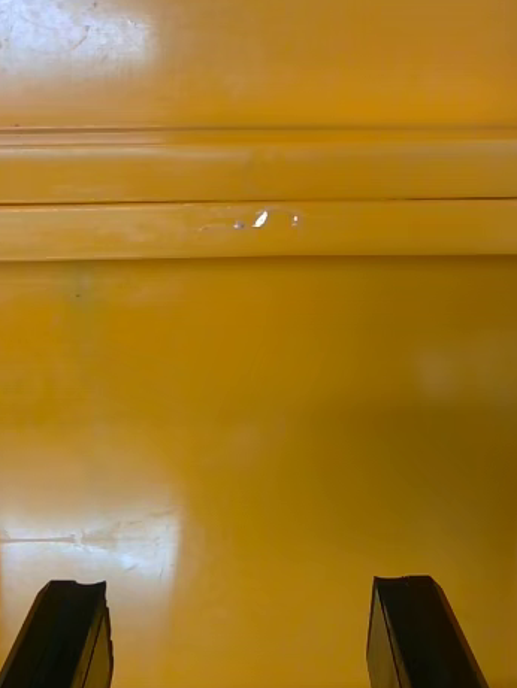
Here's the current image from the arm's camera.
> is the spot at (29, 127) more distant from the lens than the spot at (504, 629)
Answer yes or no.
No.
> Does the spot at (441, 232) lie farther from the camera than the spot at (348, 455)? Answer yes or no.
No.
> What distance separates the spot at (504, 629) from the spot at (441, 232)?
Roughly 0.223 meters.
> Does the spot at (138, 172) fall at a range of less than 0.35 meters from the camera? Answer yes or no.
Yes.
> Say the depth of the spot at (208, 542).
Roughly 0.266 meters.
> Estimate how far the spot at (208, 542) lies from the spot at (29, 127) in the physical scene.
Roughly 0.188 meters.
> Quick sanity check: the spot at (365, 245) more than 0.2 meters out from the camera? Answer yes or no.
No.
